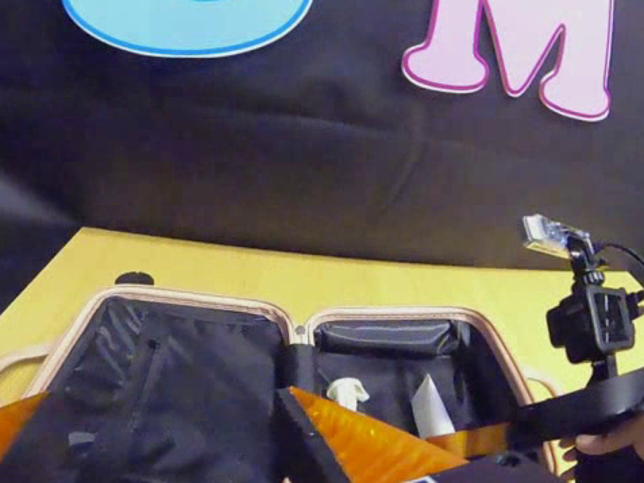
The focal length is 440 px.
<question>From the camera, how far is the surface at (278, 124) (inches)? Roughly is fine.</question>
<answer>20</answer>
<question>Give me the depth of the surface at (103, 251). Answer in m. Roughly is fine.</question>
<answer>0.60</answer>
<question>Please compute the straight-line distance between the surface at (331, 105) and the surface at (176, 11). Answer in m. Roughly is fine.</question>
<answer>0.22</answer>
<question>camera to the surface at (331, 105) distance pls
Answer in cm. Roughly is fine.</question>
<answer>49</answer>
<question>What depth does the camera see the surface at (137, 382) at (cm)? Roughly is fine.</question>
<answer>38</answer>
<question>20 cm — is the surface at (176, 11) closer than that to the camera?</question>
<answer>No</answer>
